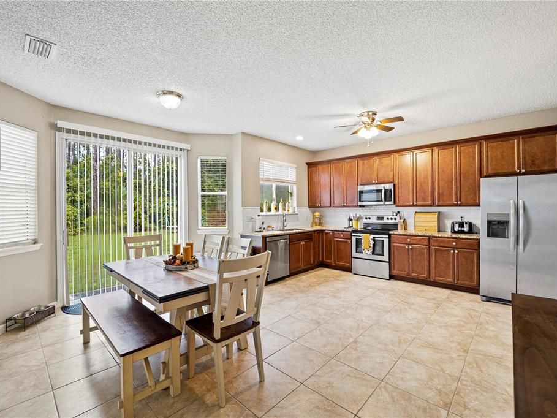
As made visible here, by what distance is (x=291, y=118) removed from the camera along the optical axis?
4280 mm

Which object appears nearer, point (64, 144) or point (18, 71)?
point (18, 71)

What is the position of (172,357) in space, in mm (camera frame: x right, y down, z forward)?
(-761, 1068, 1950)

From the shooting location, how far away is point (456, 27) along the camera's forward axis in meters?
2.09

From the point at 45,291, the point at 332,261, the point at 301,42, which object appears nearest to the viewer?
the point at 301,42

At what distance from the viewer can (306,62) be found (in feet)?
8.53

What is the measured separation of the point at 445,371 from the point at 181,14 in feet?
11.5

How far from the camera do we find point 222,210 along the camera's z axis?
5.24m

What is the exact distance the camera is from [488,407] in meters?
1.86

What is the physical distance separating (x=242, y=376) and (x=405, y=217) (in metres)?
4.48

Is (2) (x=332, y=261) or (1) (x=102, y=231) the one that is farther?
(2) (x=332, y=261)

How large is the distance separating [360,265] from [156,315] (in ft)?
13.3

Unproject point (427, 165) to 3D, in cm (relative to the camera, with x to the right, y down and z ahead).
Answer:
(272, -79, 492)

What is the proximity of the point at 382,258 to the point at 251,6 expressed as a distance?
451cm

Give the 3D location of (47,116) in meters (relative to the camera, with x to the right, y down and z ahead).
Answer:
(-3.03, -1.21, 3.57)

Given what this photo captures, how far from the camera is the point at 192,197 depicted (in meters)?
5.05

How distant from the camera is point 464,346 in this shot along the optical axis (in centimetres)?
265

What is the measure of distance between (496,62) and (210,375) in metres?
3.89

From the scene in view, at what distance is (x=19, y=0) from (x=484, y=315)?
17.5ft

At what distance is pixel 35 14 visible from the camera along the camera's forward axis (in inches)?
76.5

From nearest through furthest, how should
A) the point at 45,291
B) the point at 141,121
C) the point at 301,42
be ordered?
the point at 301,42, the point at 45,291, the point at 141,121

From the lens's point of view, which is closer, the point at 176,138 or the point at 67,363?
the point at 67,363

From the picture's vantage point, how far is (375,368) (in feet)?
7.61
